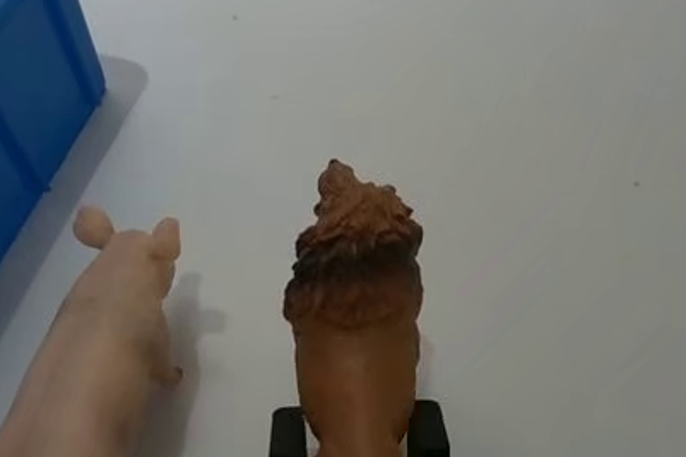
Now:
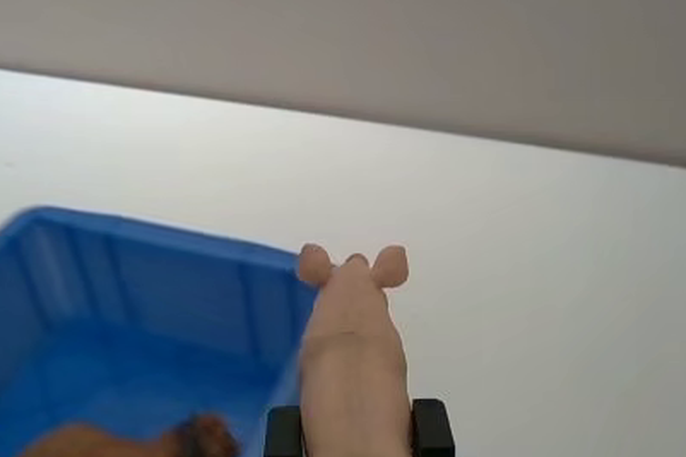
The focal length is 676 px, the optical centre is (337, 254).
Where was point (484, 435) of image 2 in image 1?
[296, 129]
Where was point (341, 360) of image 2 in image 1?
moved
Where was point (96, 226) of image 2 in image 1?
out of view
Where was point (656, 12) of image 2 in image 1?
out of view
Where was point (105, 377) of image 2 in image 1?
out of view
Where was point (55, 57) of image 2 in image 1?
out of view
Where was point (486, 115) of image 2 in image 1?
out of view
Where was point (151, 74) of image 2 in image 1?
out of view
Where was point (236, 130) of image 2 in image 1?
out of view
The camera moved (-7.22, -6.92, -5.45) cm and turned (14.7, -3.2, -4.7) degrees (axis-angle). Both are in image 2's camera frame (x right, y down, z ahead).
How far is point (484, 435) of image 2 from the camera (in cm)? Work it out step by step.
Match in image 1: (296, 129)
Lens distortion: small
Corrected for the turn = (296, 129) rotated by (-14.7, 3.2, 4.7) degrees = (337, 302)
Disparity in x = 337 − 484 = -147 px
Pixels from centre = 337 − 337 = 0 px
Depth = (focal length × move right − pixels from centre × move ahead) / disparity = (676 × (-7.22) − 0 × (-5.45)) / (-147) = (-4880.72 − 0) / (-147) = -4880.72 / (-147) = 33.2 cm
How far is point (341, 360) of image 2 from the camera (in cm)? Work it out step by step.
Match in image 1: it moved, so can't triangulate
Depth by eye ≈ 16.9 cm
